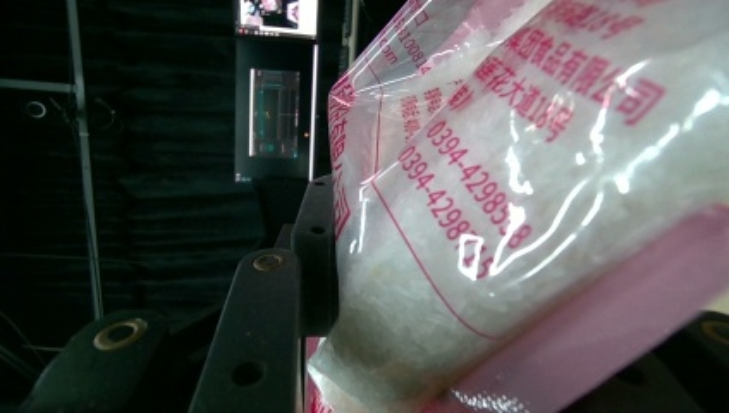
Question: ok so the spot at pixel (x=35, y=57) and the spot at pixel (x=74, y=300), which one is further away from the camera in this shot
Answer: spot at pixel (x=74, y=300)

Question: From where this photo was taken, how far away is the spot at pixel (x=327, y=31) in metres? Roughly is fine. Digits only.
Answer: 1.6

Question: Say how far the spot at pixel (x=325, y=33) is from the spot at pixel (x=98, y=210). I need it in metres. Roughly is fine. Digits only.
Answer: 1.4

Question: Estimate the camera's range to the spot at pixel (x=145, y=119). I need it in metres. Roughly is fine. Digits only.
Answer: 1.8

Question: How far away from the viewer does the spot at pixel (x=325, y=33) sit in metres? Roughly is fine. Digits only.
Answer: 1.6

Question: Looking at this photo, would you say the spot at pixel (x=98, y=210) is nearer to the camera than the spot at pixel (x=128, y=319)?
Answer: No.

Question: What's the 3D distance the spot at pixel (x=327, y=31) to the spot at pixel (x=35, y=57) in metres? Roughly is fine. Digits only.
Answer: 1.3

